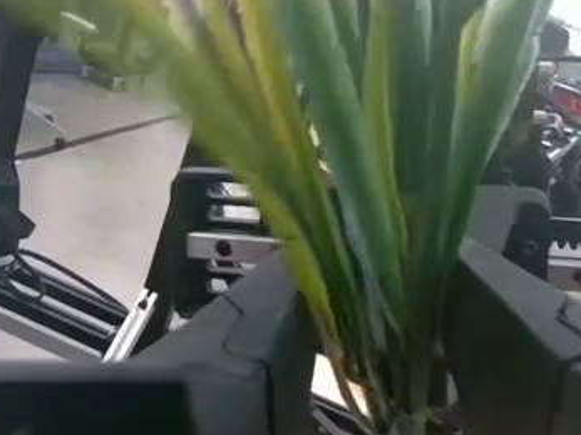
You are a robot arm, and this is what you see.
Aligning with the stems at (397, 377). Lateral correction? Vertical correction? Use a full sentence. In the wrist camera view, aligning the jaws with the stems at (397, 377) takes a move of 0.1 inches to the right and 0.6 inches down.
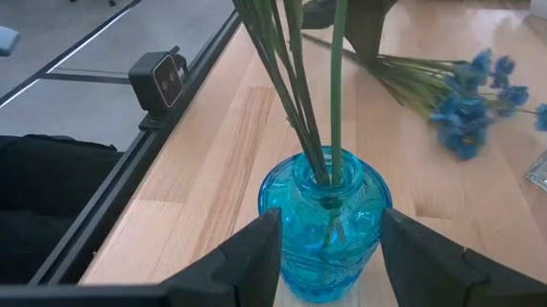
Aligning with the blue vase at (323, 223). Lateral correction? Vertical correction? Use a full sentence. In the wrist camera view, aligning the jaws with the blue vase at (323, 223) takes a move of 0.1 inches to the left and 0.4 inches down.
